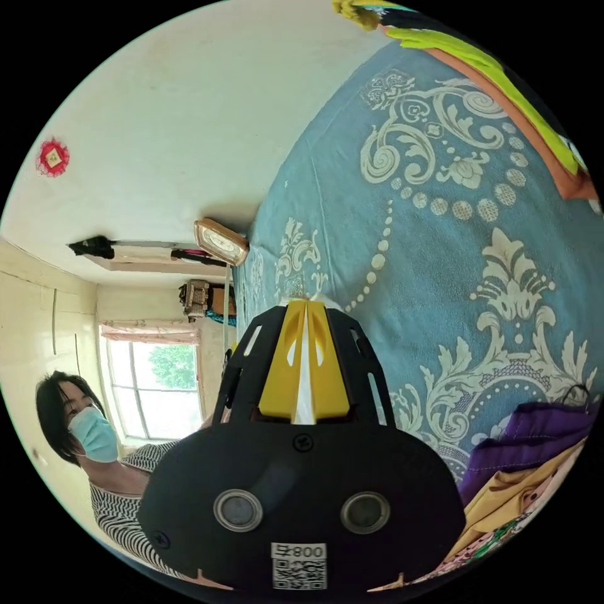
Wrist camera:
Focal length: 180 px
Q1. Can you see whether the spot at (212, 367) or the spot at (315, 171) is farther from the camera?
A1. spot at (212, 367)

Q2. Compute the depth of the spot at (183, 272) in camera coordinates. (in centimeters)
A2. 246.3

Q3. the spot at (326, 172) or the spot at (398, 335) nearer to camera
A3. spot at (398, 335)

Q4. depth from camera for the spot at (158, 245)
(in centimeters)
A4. 132.9

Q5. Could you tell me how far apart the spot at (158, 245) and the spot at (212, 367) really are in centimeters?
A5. 332.3

